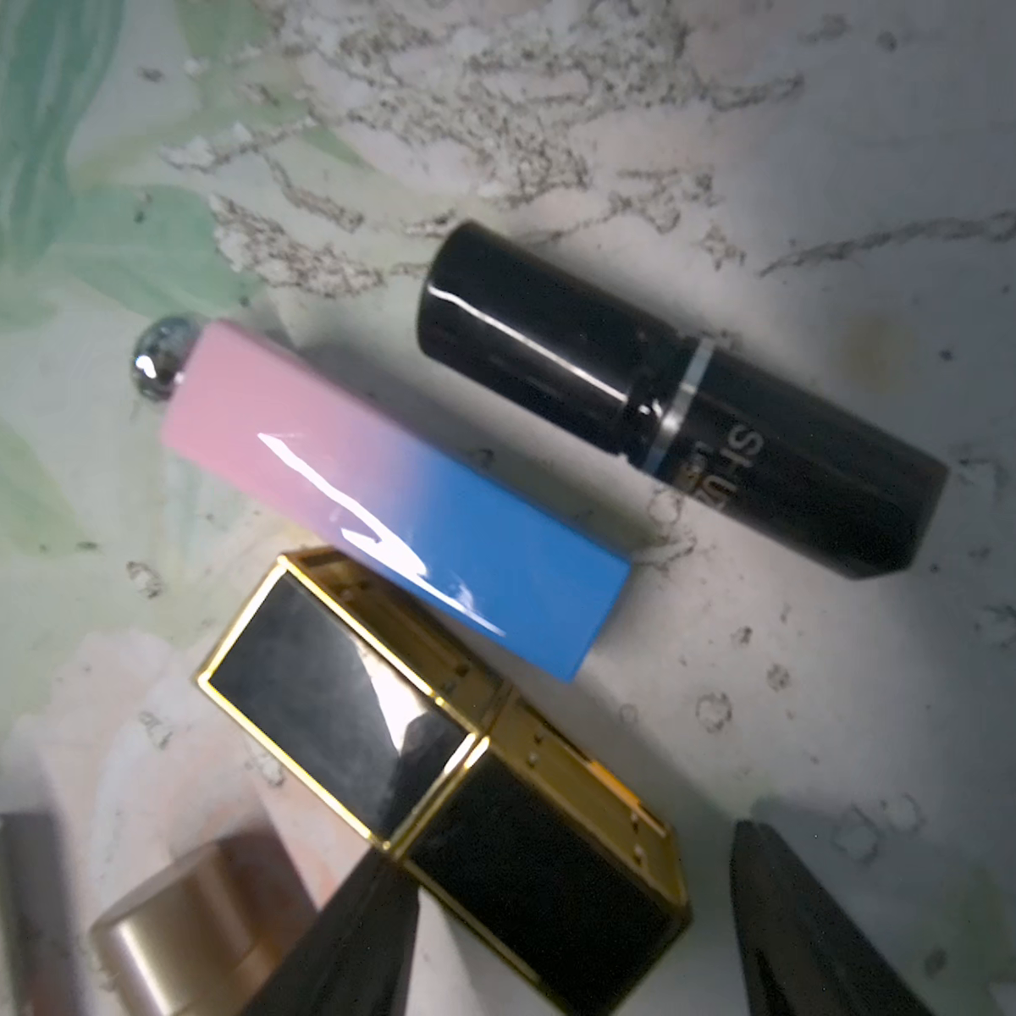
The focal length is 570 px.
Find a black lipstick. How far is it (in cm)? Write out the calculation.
Location: (719, 428)
Opposite edges: (428, 277), (922, 534)
Span in pixels = sqrt((922 - 428)^2 + (534 - 277)^2) = 557 px
Real span ≈ 7.6 cm
Distance = focal length * real span / span in pixels = 570 * 7.6 / 557 = 7.8 cm
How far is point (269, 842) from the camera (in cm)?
10.4
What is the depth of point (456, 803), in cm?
8.0
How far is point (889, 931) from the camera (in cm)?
9.7
